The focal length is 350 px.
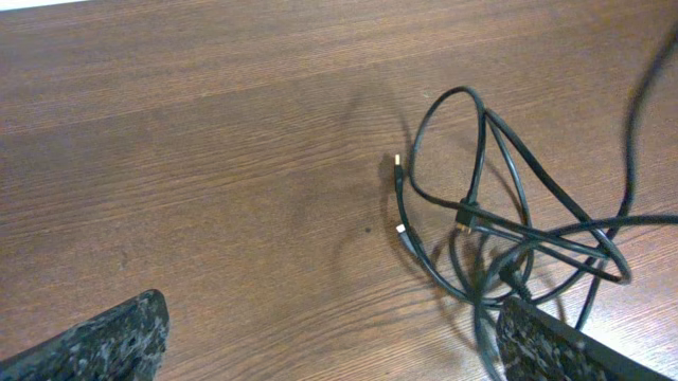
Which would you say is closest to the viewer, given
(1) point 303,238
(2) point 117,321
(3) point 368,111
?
(2) point 117,321

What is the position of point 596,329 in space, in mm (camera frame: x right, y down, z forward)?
(253, 136, 334)

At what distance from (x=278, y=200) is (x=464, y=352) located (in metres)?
0.223

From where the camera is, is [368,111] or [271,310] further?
[368,111]

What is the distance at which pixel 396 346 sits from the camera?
30.6 cm

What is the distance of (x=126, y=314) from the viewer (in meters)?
0.076

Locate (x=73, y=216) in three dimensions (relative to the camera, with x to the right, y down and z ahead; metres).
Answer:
(-0.239, 0.023, 0.306)

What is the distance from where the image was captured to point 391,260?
0.330m

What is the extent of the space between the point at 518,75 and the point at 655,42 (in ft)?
0.742

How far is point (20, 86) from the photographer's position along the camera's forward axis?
336 mm

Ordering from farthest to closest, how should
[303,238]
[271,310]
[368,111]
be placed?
[368,111] → [303,238] → [271,310]

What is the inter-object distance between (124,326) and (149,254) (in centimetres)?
26.2

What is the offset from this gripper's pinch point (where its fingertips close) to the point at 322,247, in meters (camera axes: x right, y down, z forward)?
(-0.015, 0.019, 0.230)

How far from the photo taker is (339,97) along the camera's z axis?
37.7 centimetres

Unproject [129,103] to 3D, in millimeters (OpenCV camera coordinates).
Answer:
(-212, -89, 345)

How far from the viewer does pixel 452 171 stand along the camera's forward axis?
0.367 metres

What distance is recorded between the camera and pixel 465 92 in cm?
40.1

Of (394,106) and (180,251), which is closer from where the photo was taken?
(180,251)

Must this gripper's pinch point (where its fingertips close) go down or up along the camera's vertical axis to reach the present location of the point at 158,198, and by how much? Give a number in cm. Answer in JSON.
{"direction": "up", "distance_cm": 2.7}

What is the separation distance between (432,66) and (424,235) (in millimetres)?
205

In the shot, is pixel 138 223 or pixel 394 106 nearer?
pixel 138 223

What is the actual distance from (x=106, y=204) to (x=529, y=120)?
45.5 centimetres

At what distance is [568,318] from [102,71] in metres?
0.532

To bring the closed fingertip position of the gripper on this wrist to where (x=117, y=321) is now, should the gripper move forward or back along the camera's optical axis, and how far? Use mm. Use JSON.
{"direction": "back", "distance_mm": 23}

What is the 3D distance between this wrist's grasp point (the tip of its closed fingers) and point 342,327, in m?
0.228

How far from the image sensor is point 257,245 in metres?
0.319

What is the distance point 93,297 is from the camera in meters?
0.288
